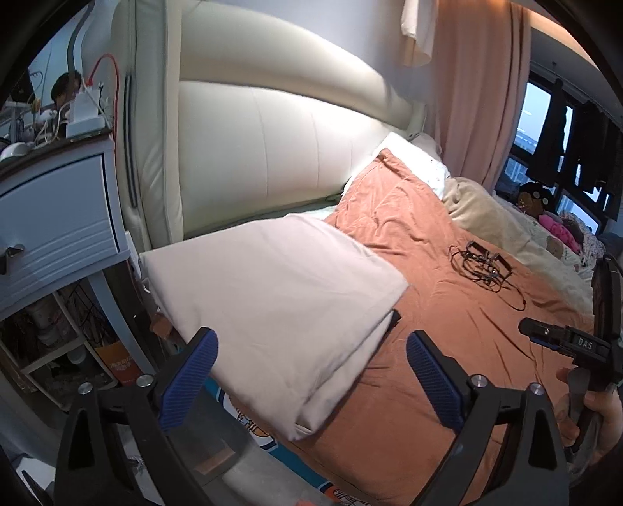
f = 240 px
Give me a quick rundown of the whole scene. It's a bedroom with a cream padded headboard, orange bedding and a folded pale pink cloth lying on the bed. A light blue-grey nightstand with cables on top is at the left, and a pink curtain and a window with dark clothes hanging in front are at the upper right. Gripper jaws show at the bottom, and a hand holds another black gripper-like device at the right.
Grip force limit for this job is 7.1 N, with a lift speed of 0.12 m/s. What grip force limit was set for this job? The grip force limit is 7.1 N.
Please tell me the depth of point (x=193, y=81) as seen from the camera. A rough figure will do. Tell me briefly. Close to 14 inches.
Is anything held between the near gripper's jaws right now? No, the jaws are open with nothing gripped between them.
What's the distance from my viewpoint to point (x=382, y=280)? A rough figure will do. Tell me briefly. Roughly 14 inches.
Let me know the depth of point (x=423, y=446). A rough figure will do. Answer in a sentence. The camera is 9 inches from point (x=423, y=446).
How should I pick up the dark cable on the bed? Pinch the bundled part of the coil and lift slowly so the loose loops don't snag on the bedding.
